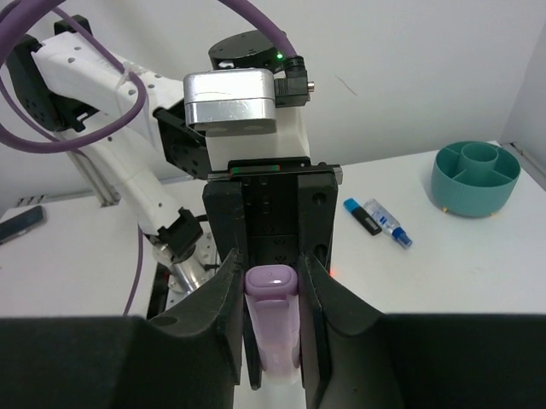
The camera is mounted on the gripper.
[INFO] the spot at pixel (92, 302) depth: 0.65 metres
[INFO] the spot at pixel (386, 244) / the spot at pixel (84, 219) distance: 0.72 metres
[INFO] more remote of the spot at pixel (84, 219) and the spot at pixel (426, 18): the spot at pixel (84, 219)
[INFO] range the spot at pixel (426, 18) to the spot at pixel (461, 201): 0.40 metres
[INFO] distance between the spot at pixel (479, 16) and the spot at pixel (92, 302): 1.00 metres
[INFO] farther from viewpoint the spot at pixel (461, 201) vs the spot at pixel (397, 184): the spot at pixel (397, 184)
